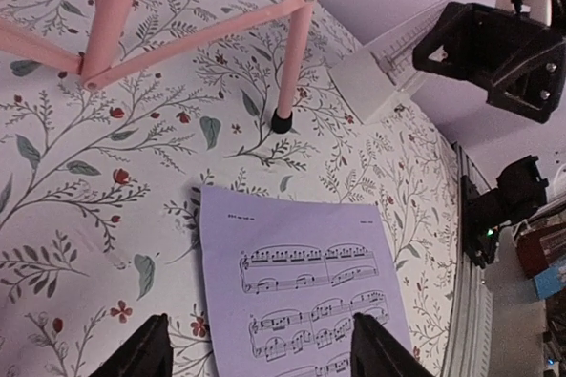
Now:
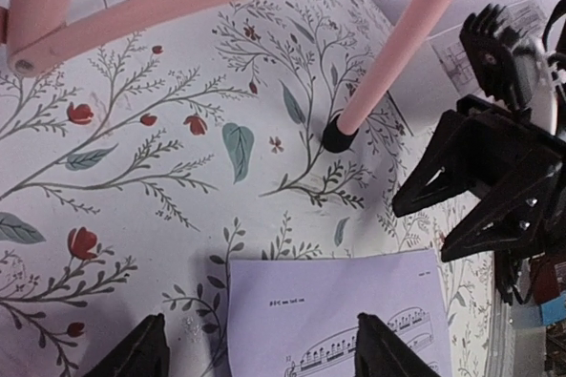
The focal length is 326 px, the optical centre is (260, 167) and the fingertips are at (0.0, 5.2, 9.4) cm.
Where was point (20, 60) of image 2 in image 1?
[90, 82]
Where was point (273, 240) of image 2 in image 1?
[232, 182]
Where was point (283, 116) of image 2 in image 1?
[242, 112]
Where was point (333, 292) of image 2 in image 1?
[278, 219]
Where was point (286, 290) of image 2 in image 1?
[240, 210]
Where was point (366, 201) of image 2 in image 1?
[309, 166]
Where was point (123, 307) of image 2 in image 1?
[142, 210]
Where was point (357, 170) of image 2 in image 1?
[301, 146]
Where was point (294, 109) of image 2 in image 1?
[251, 106]
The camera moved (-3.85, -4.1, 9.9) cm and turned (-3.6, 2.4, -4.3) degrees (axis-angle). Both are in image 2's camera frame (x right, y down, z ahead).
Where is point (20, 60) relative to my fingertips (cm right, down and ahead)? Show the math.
In image 1: (90, 82)
Lens distortion: too large to triangulate
Depth ~ 7.6 cm
Right of the camera ~ -7.2 cm
Down from the camera ~ -3.2 cm
From the fingertips = (right, down, depth) - fingertips = (-7.2, -3.2, 7.6) - (0.0, 5.2, 9.4) = (-7.2, -8.4, -1.8) cm
Would closing now pinch that exact spot? no
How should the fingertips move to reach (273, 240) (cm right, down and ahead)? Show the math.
In image 1: (232, 182)
Lens distortion: small
With the camera's turn undone = (232, 182) rotated by (3.6, -2.4, 4.3) degrees = (218, 159)
Parallax in y = 159 - 240 = -81 px
Pixels from centre = 159 - 167 = -8 px
Depth = (focal length * move down - pixels from centre * move ahead) / parallax = (326 * (-4.1) - (-8) * 9.9) / (-81) = (-1336.6 - (-79.2)) / (-81) = -1257.4 / (-81) = 15.5 cm
Right of the camera = (x - centre x) * depth / focal length = (273 - 260) * 15.5 / 326 = 0.6 cm
Down from the camera = (y - centre y) * depth / focal length = (240 - 167) * 15.5 / 326 = 3.5 cm
From the fingertips = (right, down, depth) - fingertips = (0.6, 3.5, 15.5) - (0.0, 5.2, 9.4) = (0.6, -1.7, 6.1) cm
Would closing now pinch that exact spot? no
